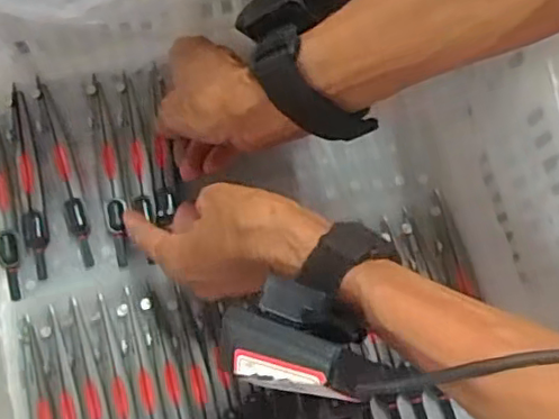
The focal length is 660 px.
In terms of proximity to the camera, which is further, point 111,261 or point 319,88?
point 111,261

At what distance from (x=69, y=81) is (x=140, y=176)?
8.5 cm

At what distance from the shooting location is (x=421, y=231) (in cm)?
43.4

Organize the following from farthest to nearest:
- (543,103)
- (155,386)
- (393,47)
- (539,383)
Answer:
(155,386) → (543,103) → (393,47) → (539,383)

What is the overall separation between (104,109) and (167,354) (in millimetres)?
167

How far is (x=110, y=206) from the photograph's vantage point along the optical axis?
1.382 feet

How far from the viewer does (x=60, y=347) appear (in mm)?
399

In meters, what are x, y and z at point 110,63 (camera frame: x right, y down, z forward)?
(-0.114, -0.099, 0.438)

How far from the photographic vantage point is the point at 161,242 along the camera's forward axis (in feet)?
1.177

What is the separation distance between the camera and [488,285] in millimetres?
417

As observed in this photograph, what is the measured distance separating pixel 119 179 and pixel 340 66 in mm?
189

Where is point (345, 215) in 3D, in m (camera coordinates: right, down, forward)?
(0.044, 0.004, 0.437)

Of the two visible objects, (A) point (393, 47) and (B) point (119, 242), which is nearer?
(A) point (393, 47)

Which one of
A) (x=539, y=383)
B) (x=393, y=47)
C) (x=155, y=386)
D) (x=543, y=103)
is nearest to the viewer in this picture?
(x=539, y=383)

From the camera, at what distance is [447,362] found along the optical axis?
0.250 m

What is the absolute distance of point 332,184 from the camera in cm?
43.6

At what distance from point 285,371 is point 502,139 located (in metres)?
0.188

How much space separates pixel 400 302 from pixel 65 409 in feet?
0.746

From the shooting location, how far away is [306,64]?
306 millimetres

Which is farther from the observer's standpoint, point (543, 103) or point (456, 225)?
point (456, 225)

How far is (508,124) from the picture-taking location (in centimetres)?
35.4

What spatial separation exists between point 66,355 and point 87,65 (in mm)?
189

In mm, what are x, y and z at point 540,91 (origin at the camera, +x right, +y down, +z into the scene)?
(126, -57, 318)
